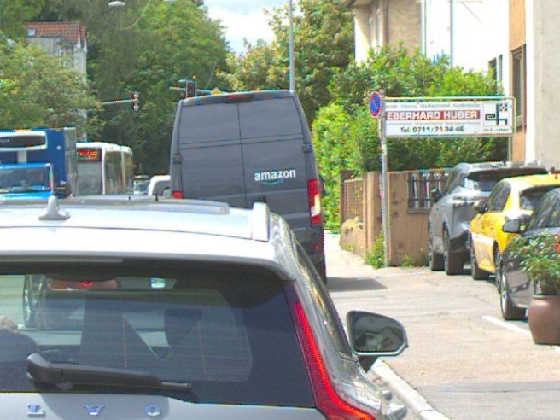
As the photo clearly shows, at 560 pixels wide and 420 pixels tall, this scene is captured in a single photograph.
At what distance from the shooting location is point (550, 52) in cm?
5498

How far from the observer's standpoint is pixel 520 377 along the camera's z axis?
2292 centimetres

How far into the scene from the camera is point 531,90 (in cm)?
5778

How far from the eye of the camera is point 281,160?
3937 centimetres

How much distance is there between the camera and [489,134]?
53.6m

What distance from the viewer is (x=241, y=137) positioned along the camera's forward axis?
39408 millimetres

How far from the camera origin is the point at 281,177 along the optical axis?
39334 millimetres

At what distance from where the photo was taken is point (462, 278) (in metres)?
41.0

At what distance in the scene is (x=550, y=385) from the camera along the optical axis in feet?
72.6
